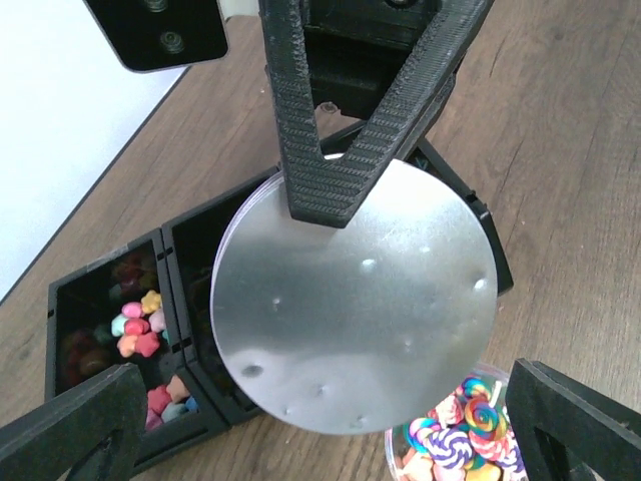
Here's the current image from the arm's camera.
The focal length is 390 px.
Work out how far left or right the silver metal lid at (348, 328) is from the claw.
right by 0.006 m

What forward distance along the gripper's pointing direction separates the fingertips from the silver metal lid at (348, 328)?
[A] 0.017 m
[B] 0.080 m
[C] 0.029 m
[D] 0.048 m
[A]

